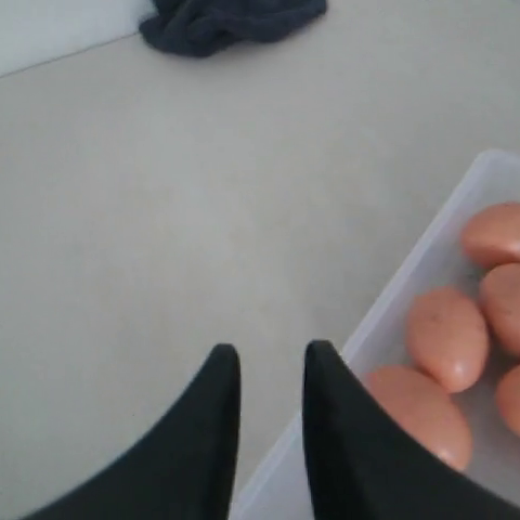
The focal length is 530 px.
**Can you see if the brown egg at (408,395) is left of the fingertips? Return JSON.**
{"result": false}

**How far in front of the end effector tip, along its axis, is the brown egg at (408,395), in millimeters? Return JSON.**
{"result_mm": 113}

